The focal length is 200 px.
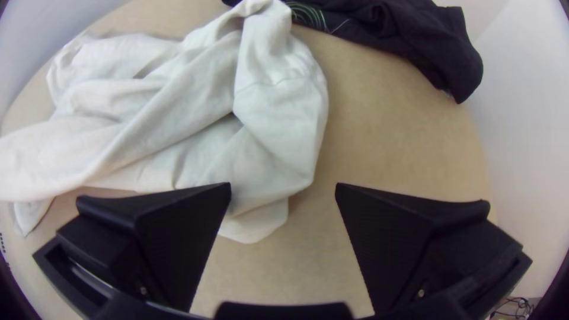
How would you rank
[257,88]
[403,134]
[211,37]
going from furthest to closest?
[403,134]
[211,37]
[257,88]

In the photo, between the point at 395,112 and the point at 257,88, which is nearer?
the point at 257,88

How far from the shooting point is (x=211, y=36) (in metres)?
0.134

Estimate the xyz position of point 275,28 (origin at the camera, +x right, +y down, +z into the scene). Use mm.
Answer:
(-7, -73, 124)

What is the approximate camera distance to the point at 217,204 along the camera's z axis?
0.091m

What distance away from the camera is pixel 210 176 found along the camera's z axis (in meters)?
0.113

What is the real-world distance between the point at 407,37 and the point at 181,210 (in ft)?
0.704

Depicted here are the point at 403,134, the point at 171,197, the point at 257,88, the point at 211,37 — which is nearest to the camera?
the point at 171,197

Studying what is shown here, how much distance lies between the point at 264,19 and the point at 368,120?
117 mm

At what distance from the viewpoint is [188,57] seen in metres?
0.130

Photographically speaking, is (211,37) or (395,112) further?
(395,112)

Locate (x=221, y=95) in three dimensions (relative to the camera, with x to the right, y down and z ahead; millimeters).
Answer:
(-41, -26, 124)

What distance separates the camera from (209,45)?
0.132 metres

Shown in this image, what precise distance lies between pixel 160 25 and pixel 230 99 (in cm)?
18.1

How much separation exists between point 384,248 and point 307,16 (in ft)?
0.680

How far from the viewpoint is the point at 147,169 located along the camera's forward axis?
0.384 feet

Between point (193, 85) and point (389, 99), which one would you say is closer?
point (193, 85)

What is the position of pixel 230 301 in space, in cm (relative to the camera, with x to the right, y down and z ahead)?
(-4.1, 12.3, 11.0)

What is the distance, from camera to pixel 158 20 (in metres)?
0.196

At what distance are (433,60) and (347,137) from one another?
0.412 ft

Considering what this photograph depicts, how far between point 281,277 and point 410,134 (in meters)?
0.162

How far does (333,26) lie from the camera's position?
0.597ft

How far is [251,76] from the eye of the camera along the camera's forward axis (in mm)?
113
